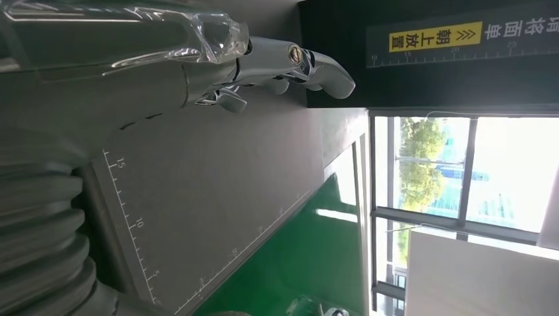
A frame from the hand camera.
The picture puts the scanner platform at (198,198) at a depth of 0.23 m.
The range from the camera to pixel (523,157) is 1.24 m.
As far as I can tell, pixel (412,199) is 1.54 m from the camera.
